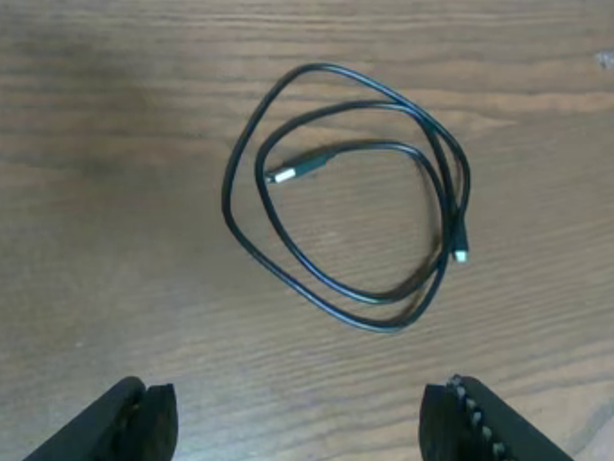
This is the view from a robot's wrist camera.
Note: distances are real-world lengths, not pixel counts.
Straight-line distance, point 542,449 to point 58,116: 29 centimetres.
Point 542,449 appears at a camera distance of 7 centimetres.
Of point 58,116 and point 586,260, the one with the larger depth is point 586,260.
